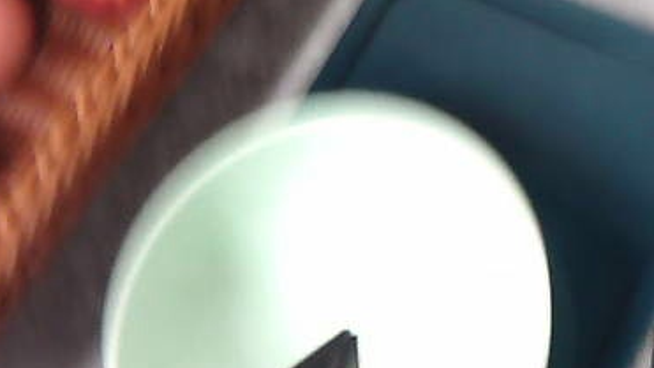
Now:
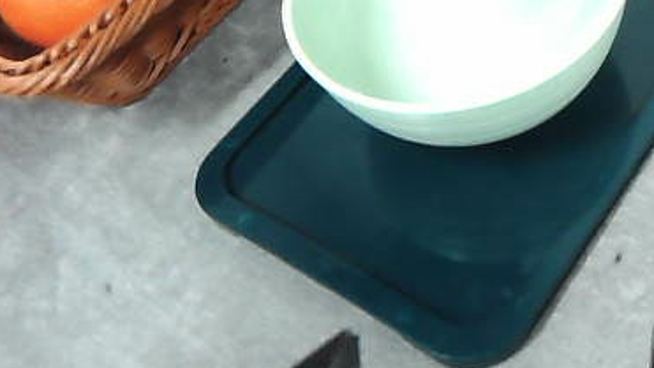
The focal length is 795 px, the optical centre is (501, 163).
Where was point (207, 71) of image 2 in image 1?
[47, 326]
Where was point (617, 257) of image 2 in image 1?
out of view
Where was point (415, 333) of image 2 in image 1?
out of view
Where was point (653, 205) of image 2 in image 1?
out of view
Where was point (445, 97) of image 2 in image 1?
out of view
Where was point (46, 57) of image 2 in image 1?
out of view
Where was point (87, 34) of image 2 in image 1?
out of view
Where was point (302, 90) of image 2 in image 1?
out of view
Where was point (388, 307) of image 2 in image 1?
out of view
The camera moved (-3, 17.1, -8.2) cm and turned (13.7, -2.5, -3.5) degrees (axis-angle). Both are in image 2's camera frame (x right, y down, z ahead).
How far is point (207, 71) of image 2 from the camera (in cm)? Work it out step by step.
Same point in image 1: (47, 326)
Lens distortion: small
Without the rotation = (47, 326) rotated by (-13.7, 2.5, 3.5) degrees = (44, 502)
Disparity in y = 502 - 71 = 431 px
Pixels from centre = 502 - 163 = 339 px
Depth = (focal length · move down - pixels from centre · move ahead) / disparity = (795 · 17.1 - 339 · (-8.2)) / 431 = (13594.5 - (-2779.8)) / 431 = 16374.3 / 431 = 38.0 cm
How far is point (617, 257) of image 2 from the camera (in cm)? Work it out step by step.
Same point in image 1: out of view, so can't triangulate
Estimated depth ≈ 29.5 cm
